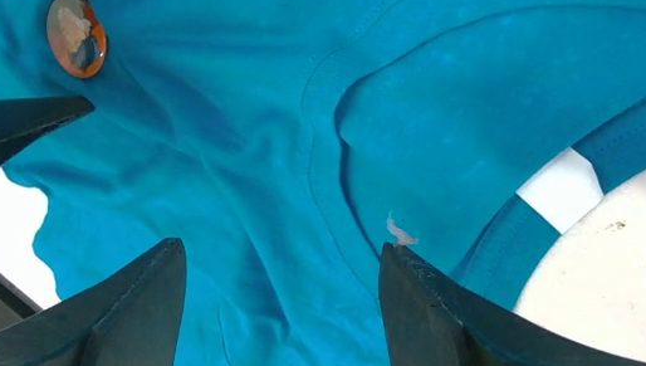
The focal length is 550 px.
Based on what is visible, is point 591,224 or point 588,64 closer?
point 588,64

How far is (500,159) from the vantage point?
0.195 metres

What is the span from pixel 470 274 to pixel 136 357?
0.153m

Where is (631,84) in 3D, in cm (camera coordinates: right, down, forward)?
(9.3, -3.0, 17.0)

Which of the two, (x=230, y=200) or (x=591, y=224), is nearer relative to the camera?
(x=591, y=224)

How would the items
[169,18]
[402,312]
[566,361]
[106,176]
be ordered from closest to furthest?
[566,361] → [402,312] → [169,18] → [106,176]

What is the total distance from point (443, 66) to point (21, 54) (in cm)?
24.7

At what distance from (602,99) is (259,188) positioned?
0.143 m

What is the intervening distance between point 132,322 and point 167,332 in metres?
0.030

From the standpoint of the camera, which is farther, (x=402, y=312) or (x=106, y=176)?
(x=106, y=176)

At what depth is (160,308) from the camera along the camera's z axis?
11.6cm

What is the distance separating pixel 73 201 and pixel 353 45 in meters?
0.221

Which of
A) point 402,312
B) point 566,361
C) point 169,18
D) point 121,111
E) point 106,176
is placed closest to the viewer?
point 566,361

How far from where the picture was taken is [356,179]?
229 mm

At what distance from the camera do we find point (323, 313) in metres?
0.261

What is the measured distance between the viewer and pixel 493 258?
8.38 inches

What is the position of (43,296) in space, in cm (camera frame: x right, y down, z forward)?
(-21.4, 8.7, 40.4)

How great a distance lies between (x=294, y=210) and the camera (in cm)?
24.9

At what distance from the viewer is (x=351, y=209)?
236 mm

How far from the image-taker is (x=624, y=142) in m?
0.178

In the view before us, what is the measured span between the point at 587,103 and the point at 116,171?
0.240m

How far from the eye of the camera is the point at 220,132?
252 millimetres

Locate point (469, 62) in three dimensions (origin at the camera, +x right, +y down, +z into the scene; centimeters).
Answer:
(5.0, -4.2, 19.1)
